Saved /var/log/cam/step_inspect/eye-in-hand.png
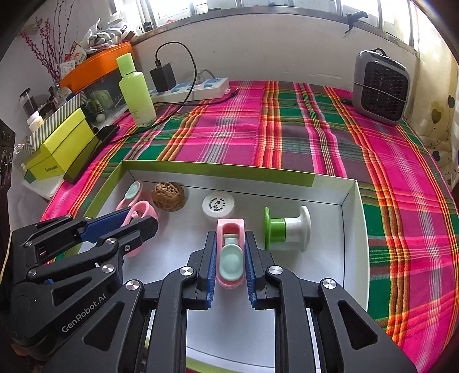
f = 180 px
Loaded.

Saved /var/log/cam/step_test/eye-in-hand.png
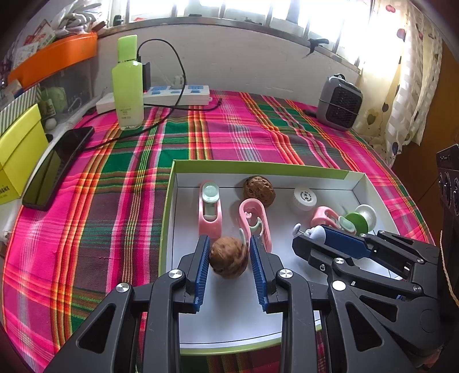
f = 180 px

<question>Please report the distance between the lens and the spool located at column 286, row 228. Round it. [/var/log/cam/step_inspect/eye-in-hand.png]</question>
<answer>Approx. 11 centimetres.</answer>
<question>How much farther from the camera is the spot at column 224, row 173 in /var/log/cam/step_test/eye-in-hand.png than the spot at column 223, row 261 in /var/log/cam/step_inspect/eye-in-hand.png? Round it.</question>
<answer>7 centimetres.</answer>
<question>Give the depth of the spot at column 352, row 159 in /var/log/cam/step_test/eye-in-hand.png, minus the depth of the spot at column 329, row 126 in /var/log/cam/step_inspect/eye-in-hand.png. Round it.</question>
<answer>6 centimetres.</answer>
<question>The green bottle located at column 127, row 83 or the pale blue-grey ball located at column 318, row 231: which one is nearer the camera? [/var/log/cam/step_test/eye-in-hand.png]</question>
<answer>The pale blue-grey ball.</answer>
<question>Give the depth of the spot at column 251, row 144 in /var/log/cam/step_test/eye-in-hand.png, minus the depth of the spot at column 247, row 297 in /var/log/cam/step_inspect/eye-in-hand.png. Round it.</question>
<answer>14 centimetres.</answer>
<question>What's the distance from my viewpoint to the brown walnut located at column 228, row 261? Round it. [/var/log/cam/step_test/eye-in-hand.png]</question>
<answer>Approx. 10 centimetres.</answer>
